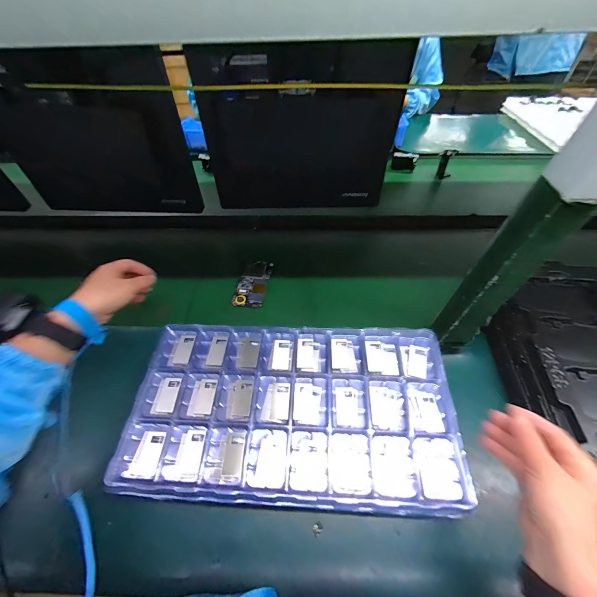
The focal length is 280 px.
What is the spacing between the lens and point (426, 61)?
1061 millimetres

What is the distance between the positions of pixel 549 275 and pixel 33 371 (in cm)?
76.6

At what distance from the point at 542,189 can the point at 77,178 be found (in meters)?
0.927

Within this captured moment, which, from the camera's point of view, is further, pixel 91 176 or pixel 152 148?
pixel 91 176

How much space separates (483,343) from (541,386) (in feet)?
0.328

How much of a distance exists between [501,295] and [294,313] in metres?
0.361

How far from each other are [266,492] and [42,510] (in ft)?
1.174

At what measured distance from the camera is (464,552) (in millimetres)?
357

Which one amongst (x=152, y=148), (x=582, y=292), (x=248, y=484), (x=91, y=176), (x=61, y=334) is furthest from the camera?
(x=91, y=176)

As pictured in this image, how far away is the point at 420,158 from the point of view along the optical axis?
0.853m

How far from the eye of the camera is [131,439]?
1.087 ft

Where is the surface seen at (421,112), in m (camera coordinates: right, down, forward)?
(0.503, -0.760, 1.159)

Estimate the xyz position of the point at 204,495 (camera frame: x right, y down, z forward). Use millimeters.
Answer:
(-99, 207, 297)

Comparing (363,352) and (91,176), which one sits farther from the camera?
(91,176)

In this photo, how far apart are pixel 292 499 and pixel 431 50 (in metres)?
1.434

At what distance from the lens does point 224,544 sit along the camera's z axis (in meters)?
0.354

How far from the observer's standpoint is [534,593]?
0.242m

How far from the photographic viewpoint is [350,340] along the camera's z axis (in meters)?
0.397

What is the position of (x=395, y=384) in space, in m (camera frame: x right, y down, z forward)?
(0.122, 0.109, 0.359)

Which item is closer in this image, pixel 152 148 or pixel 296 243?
pixel 152 148

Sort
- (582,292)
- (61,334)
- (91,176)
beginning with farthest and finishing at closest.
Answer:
1. (91,176)
2. (582,292)
3. (61,334)

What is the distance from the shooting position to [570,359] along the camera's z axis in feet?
1.375

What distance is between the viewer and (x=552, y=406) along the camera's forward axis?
15.48 inches
